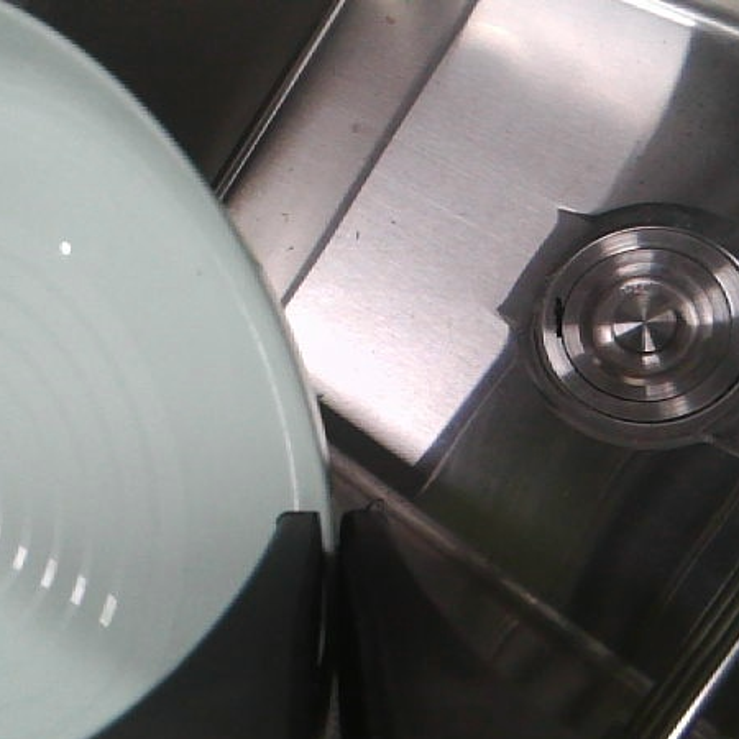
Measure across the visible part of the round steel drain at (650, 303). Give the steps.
True size ≈ 11.5 cm
Endpoints: (650, 227), (650, 424)
Apparent size = 424 - 227 = 197 px
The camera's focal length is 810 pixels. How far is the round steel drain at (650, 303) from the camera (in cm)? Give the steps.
Depth = focal length × true size / apparent size = 810 × 11.5 / 197 = 47.3 cm
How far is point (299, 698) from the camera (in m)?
0.071
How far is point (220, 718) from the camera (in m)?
0.067
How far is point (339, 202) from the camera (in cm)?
54.6
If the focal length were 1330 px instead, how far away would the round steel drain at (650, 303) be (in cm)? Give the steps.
Depth = focal length × true size / apparent size = 1330 × 11.5 / 197 = 77.6 cm
